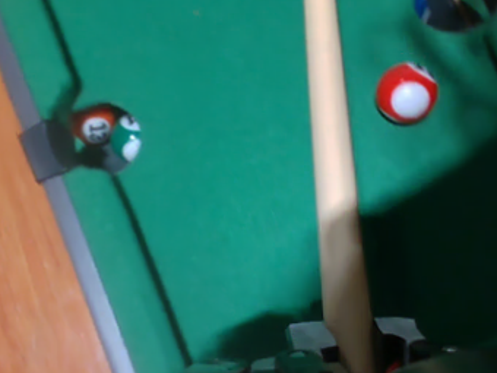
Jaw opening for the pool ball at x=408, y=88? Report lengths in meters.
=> around 0.025 meters
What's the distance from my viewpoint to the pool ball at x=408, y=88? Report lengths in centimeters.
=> around 27.5 centimeters
